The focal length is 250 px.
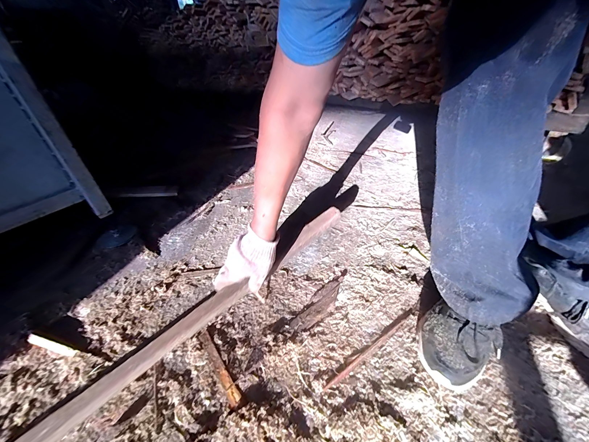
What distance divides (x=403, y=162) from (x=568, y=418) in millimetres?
928

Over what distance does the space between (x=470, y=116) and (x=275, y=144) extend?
237 mm

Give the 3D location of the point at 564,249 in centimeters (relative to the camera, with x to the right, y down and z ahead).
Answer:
(47.4, 5.0, 43.8)

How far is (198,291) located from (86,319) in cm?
23.5

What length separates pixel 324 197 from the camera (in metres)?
0.910

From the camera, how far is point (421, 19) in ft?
3.221

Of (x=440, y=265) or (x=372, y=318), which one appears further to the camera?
(x=372, y=318)

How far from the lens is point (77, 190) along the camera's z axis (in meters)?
0.652

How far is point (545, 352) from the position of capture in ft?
1.418

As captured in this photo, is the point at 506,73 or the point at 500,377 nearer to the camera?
the point at 506,73

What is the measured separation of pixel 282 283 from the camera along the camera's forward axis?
59.8cm

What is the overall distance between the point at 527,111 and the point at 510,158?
5.5cm

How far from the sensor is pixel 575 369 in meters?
0.409

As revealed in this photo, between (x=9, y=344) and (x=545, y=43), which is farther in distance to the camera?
(x=9, y=344)

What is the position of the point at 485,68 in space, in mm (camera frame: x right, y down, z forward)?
(199, -159, 261)

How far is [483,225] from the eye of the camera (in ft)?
1.102

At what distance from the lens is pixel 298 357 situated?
0.450 metres

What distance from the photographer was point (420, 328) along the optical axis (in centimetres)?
46.5

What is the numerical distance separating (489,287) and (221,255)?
0.586 m

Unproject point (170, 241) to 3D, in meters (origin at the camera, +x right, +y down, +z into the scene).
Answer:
(-0.373, 0.063, 0.752)

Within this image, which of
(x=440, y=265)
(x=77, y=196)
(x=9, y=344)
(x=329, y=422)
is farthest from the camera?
(x=77, y=196)

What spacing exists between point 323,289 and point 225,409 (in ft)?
0.930

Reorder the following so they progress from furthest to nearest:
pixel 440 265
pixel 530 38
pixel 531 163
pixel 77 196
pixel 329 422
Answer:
pixel 77 196 → pixel 440 265 → pixel 329 422 → pixel 531 163 → pixel 530 38
